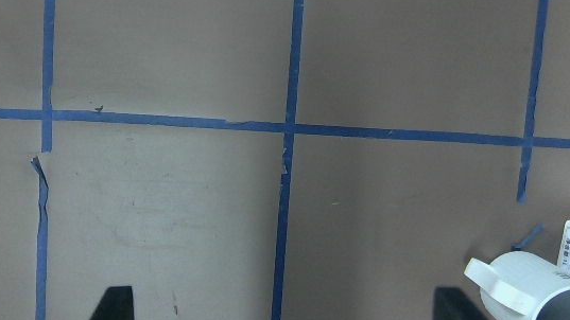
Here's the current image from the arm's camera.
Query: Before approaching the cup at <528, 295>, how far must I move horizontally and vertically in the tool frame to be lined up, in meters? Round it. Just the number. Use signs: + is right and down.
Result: 0.23, 0.12
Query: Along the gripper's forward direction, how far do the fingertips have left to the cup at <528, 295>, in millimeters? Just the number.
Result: 251
